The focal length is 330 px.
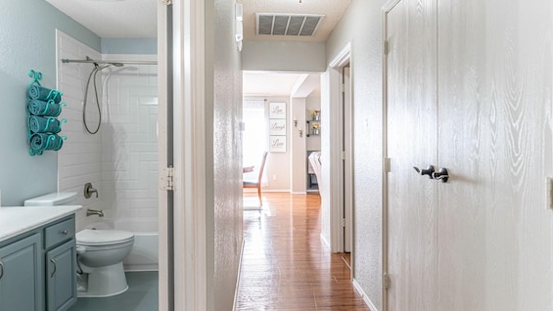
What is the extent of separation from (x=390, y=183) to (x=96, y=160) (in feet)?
9.67

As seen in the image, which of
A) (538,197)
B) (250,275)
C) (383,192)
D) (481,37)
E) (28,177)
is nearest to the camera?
(538,197)

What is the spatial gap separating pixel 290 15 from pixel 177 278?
2.74m

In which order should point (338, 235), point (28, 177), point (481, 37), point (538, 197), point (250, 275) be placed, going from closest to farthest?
point (538, 197), point (481, 37), point (28, 177), point (250, 275), point (338, 235)

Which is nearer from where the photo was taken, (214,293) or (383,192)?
(214,293)

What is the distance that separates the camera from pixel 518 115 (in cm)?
99

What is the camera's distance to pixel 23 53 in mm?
2482

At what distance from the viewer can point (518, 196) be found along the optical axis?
100 cm

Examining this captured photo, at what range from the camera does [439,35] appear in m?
1.45

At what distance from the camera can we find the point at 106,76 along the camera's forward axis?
3.50m

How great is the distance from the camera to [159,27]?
1.30 metres

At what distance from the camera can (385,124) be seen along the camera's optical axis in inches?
85.1

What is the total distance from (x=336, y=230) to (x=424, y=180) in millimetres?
2236

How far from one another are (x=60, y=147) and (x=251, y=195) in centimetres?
515

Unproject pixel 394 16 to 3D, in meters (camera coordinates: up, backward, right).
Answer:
(0.85, -1.97, 0.72)

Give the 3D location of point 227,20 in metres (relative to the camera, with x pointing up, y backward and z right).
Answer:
(0.84, -2.03, -0.30)

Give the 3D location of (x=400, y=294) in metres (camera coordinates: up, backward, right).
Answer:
(-0.82, -1.92, 0.73)

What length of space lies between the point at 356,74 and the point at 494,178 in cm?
189

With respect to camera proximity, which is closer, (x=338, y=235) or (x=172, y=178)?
(x=172, y=178)

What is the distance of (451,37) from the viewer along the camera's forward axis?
1354 millimetres

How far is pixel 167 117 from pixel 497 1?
1259 millimetres

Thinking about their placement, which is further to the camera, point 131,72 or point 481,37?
point 131,72

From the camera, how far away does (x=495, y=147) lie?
1.10m
